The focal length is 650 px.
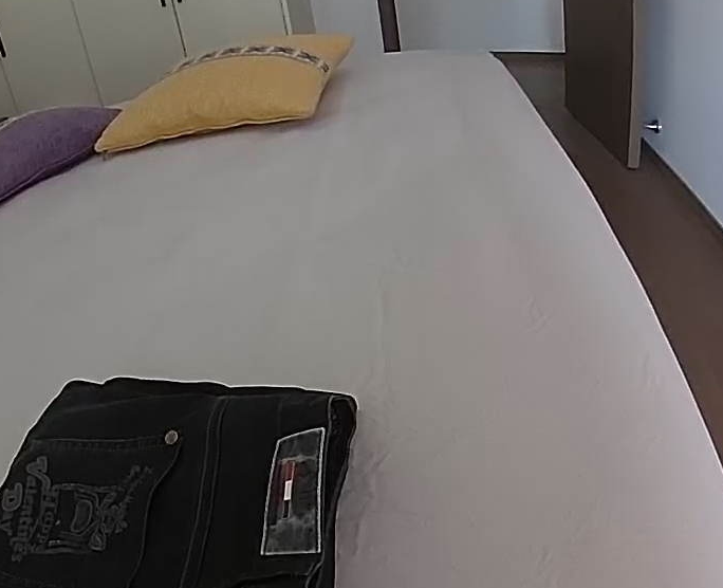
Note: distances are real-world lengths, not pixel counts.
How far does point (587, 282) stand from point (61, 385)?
0.505 m

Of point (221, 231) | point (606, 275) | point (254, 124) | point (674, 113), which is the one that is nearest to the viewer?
point (606, 275)

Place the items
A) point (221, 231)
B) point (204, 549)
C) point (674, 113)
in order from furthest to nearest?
point (674, 113) → point (221, 231) → point (204, 549)

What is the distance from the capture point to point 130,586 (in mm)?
332

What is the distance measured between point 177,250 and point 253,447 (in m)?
0.432

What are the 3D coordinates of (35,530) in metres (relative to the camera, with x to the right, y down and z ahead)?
(-0.214, 0.144, 0.369)

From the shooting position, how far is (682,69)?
1647 mm

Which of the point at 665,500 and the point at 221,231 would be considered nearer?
the point at 665,500

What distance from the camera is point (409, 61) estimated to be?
1.404 m

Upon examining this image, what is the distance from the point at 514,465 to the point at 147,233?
59.8cm

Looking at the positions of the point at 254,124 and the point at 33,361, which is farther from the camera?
the point at 254,124

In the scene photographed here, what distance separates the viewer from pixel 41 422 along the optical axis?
455 mm

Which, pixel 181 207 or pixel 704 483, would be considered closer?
pixel 704 483

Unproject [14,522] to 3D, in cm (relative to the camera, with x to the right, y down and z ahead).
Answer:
(-23.3, 14.2, 37.4)

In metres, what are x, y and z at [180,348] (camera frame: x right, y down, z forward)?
(-0.167, 0.047, 0.592)

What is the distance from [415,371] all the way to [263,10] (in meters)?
1.918

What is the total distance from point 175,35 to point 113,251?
1.617 m

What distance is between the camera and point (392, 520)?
1.271 feet

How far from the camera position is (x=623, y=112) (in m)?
1.979

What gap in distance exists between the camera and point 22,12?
2.078m

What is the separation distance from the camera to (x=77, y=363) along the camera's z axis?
0.610 m

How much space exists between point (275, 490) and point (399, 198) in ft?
1.584

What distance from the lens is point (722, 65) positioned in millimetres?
1417
